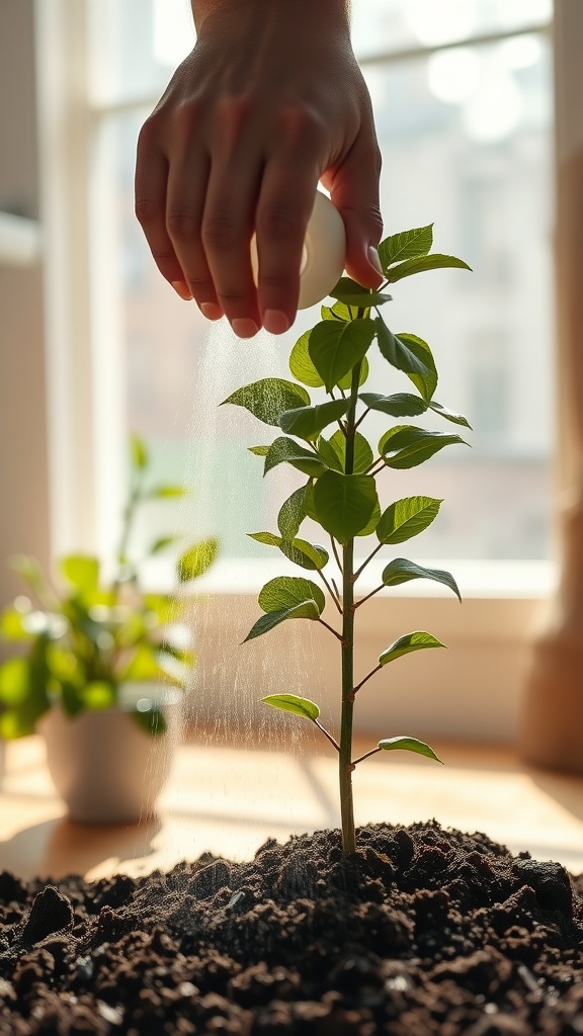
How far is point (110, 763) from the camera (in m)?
1.240
